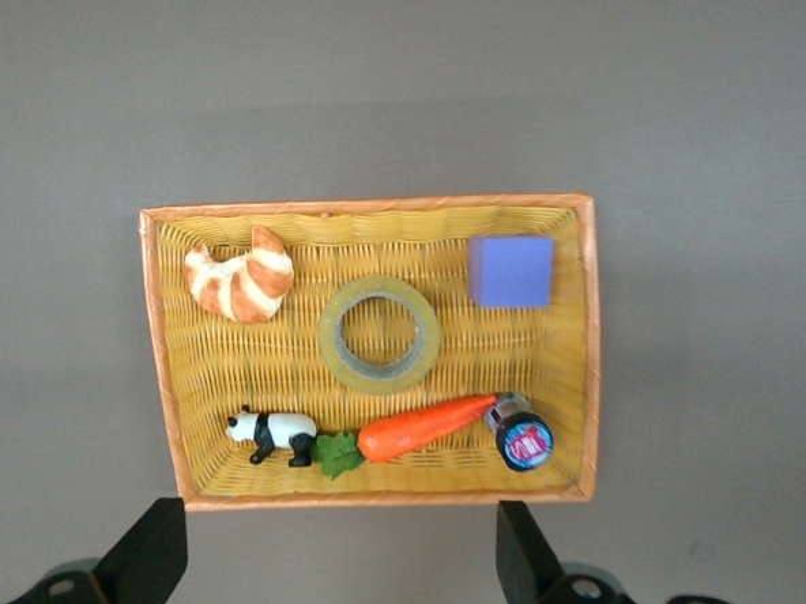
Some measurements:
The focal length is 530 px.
the tape @ <392, 377> forward separation from the gripper tips along the approach axis:
32.3 cm
the basket @ <217, 366> forward separation from the gripper tips along the approach axis:
36.7 cm
the tape @ <392, 377> lateral offset from jaws:
2.6 cm to the right
